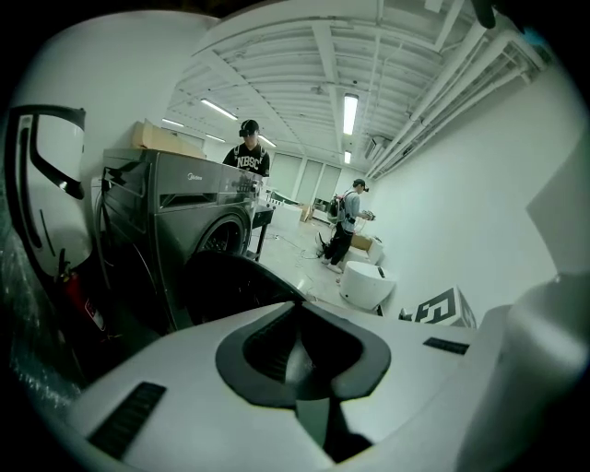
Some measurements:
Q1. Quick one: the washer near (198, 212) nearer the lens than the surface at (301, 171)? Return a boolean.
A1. true

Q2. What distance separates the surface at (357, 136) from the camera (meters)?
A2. 2.855

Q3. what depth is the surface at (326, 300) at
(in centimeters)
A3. 158.3

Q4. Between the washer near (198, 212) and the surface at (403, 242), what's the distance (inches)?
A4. 90.2

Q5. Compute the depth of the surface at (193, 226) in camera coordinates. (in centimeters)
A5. 34.3

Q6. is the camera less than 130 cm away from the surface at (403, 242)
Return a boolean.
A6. false

